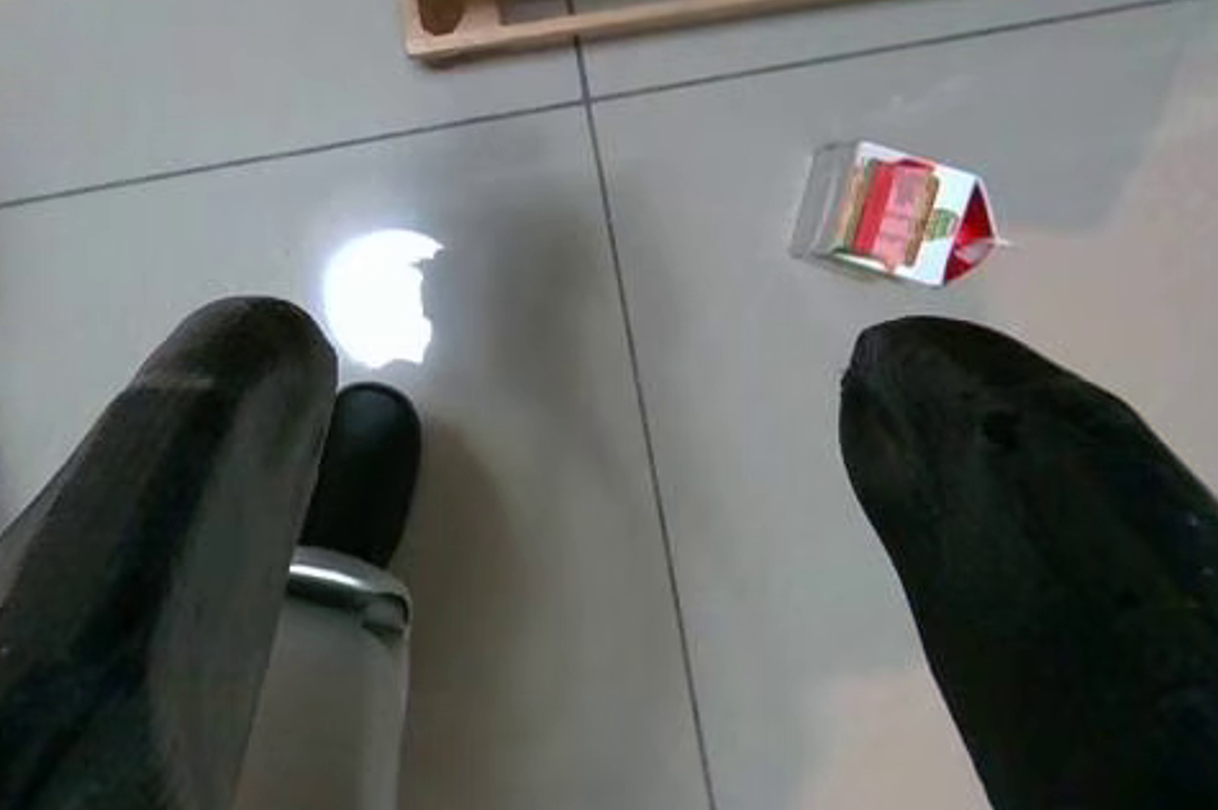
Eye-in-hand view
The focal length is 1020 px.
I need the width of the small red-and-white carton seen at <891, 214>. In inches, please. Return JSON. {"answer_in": 2.7}
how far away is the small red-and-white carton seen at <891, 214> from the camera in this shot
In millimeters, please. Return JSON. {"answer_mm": 578}
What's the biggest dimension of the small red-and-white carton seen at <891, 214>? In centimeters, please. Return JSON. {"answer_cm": 11.2}
